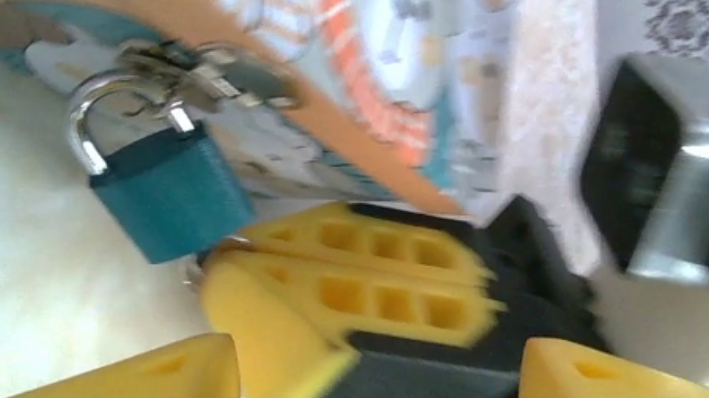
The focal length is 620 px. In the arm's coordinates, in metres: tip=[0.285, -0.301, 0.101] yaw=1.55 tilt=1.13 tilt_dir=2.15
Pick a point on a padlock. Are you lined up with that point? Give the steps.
Padlock: at (168, 189)
Going straight down, the gripper lands at: (44, 312)
Error right in the image ≈ -0.002 m
Error up in the image ≈ 0.027 m
Image right, in the arm's axes = (cos(yaw), sin(yaw)) = (cos(1.55), sin(1.55)) = (0.021, 1.000)
Image up, in the arm's axes = (-sin(yaw), cos(yaw)) = (-1.000, 0.021)
Move = error right · image right + error up · image up = -0.002 · (0.021, 1.000) + 0.027 · (-1.000, 0.021) = (-0.027, -0.001) m
New position = tip + move = (0.285, -0.301) + (-0.027, -0.001) = (0.258, -0.302) m
Distance to move = √((-0.027)² + (-0.001)²) = 0.027 m
Lined up (within 0.02 m)? 0.027 ≥ 0.02, so no
